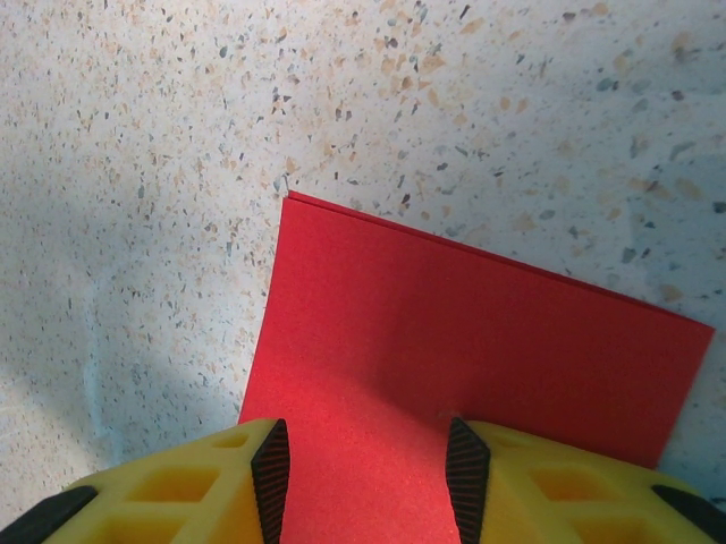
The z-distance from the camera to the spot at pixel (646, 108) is 70 millimetres.
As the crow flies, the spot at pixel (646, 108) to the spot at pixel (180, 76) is 131 millimetres.
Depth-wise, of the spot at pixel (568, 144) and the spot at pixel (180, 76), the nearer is the spot at pixel (568, 144).
